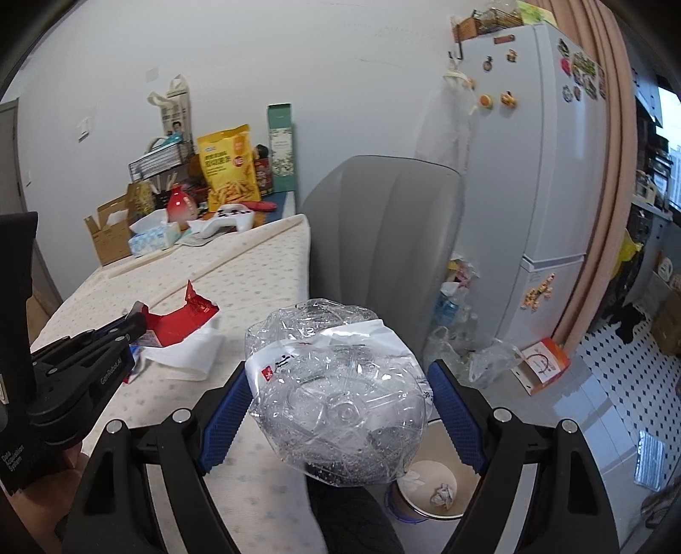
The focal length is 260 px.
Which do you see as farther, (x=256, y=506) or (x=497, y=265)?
(x=497, y=265)

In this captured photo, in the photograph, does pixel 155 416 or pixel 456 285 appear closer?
pixel 155 416

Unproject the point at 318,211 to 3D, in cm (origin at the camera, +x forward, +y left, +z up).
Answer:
(69.4, 6.0, 22.3)

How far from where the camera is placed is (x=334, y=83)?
79.4 centimetres

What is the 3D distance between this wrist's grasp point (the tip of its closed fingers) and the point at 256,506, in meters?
0.15

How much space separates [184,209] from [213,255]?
345mm

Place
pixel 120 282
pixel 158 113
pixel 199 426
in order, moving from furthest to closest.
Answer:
pixel 158 113
pixel 120 282
pixel 199 426

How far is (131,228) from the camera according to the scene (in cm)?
53.7

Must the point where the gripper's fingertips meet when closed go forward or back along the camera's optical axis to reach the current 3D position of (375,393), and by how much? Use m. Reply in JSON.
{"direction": "back", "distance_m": 0.032}

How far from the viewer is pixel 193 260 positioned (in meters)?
0.47

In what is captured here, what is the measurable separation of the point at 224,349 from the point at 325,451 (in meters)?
0.25

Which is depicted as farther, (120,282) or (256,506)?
(120,282)

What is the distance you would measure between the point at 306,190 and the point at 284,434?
1063mm

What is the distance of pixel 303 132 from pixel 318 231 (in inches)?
20.11

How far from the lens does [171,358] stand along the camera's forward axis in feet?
0.85

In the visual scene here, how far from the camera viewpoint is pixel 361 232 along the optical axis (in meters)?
0.65

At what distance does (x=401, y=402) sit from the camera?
0.310 ft

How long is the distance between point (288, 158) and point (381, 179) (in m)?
0.48

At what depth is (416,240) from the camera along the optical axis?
0.49m

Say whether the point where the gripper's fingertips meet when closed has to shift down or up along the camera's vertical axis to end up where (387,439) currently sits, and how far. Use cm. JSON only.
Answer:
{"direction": "down", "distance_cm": 2.1}

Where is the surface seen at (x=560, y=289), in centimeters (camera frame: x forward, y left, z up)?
(83.5, -95.5, 1.1)

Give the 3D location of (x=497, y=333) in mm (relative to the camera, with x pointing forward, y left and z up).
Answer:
(953, -664, -171)

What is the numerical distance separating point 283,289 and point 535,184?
81.9cm

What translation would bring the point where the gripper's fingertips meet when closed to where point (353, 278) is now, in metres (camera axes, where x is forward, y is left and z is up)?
(0.577, -0.033, 0.073)

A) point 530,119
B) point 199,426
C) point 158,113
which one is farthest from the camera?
point 158,113

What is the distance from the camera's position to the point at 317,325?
125mm

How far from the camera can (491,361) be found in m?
0.83
